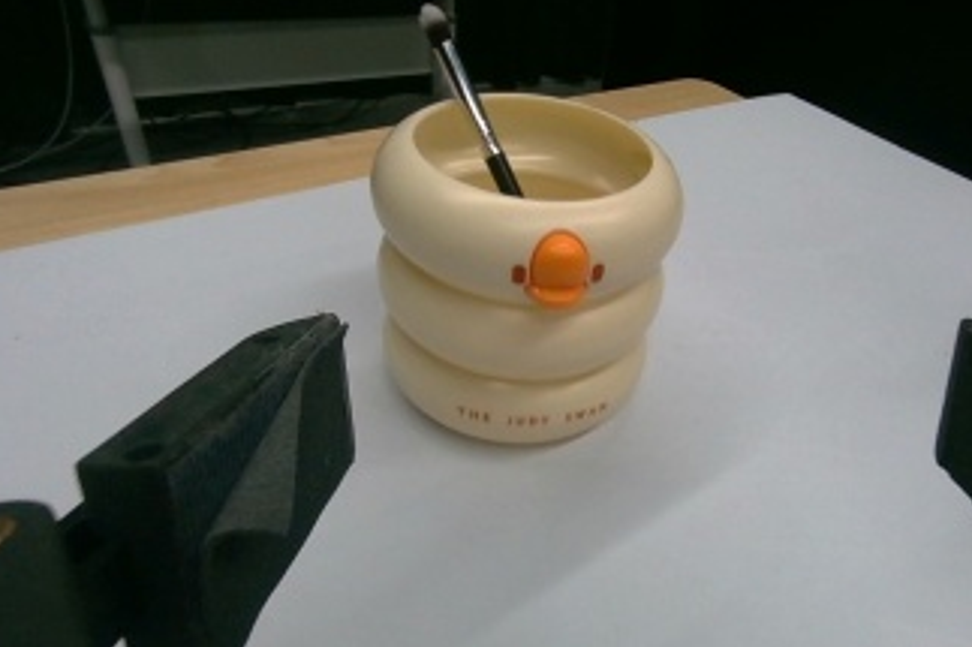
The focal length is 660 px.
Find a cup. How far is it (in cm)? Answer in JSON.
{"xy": [522, 278], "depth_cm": 18.4}
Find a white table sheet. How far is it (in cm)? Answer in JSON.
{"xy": [747, 534], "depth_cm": 22.4}
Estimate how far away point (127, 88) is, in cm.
134.6
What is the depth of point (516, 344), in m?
0.202
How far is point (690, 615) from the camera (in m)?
0.198
